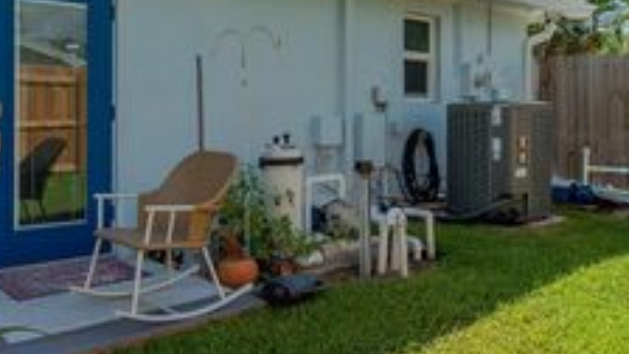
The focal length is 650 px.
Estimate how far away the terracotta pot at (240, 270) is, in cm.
420.3
